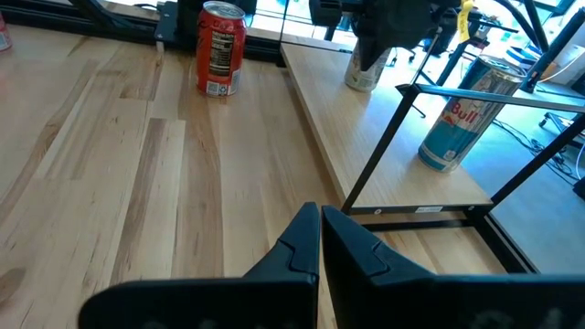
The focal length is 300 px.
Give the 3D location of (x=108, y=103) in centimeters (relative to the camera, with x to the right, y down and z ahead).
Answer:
(-24.8, -8.0, 38.4)

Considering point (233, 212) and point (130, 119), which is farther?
point (130, 119)

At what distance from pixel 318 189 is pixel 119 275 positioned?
0.220 meters

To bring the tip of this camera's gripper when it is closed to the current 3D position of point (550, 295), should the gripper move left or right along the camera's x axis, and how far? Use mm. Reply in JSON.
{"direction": "right", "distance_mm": 20}

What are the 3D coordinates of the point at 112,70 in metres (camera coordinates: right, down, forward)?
(-0.279, -0.142, 0.442)

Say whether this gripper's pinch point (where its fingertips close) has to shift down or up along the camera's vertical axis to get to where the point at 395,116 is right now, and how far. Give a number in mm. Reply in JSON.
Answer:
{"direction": "up", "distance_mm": 55}

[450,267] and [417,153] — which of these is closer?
[450,267]

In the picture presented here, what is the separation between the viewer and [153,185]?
0.308m

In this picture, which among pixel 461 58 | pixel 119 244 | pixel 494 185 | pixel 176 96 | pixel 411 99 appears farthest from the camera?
pixel 461 58

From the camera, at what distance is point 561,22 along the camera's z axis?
3617mm

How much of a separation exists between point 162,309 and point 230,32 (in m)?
0.405

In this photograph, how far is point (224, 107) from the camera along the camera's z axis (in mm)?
442

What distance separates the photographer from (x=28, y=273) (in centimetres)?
22.0

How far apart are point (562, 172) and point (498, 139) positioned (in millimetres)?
535

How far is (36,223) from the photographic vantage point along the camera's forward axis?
24.8cm

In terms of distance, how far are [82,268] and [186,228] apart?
8.3cm

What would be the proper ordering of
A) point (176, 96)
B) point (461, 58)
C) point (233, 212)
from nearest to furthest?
1. point (233, 212)
2. point (176, 96)
3. point (461, 58)

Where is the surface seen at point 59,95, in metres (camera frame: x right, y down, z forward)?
(-0.302, -0.088, 0.372)

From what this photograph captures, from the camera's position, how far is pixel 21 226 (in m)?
0.243

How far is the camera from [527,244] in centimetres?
166.5

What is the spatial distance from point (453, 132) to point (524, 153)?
2.779 meters

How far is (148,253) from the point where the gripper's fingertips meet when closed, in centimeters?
20.9

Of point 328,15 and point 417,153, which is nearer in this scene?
point 328,15

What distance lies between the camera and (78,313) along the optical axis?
21.0 cm

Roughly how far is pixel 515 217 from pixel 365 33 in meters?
1.983

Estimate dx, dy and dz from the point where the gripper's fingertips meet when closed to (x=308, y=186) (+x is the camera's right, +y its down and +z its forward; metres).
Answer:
(0.002, 0.008, 0.253)

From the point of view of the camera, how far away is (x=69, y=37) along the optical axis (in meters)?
0.484
